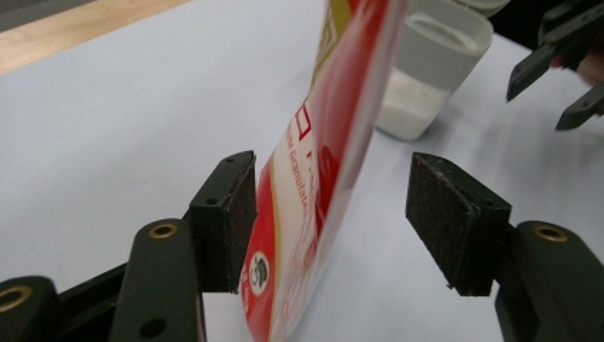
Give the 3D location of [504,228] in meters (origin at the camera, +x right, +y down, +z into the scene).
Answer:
(0.048, 0.014, 0.073)

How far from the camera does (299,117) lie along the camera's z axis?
15.0 cm

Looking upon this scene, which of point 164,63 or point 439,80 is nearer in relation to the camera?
point 439,80

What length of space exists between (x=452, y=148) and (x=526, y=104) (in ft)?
0.530

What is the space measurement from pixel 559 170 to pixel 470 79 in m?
0.146

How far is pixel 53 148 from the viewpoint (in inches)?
8.75

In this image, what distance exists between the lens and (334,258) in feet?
0.719

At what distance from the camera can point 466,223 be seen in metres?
0.075

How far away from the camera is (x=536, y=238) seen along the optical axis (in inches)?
2.60

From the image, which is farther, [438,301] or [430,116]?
[430,116]

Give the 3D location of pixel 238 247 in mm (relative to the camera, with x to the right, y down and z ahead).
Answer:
(-18, 21, 87)

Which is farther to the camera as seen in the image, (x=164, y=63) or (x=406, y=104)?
(x=164, y=63)

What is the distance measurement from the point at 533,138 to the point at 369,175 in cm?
22.5

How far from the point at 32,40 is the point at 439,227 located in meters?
0.406

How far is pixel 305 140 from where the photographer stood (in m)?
0.143

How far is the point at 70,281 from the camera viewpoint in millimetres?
177

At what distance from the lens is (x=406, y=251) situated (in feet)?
0.772

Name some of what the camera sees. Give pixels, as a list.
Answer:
- pouch (328,143)
